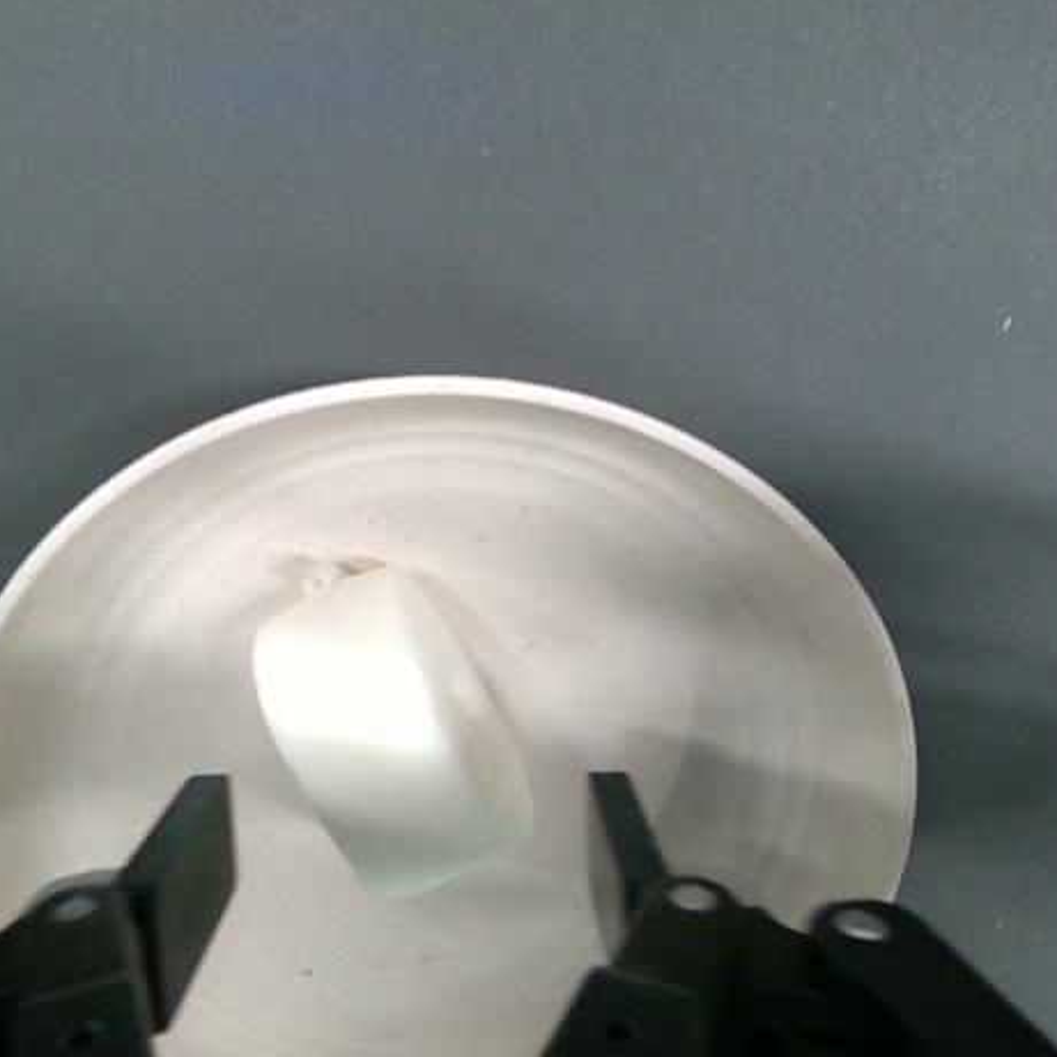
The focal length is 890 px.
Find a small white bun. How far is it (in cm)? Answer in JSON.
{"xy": [391, 731], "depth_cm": 16.5}
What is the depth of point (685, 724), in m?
0.197
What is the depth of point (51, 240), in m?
0.168
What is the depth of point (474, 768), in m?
0.169
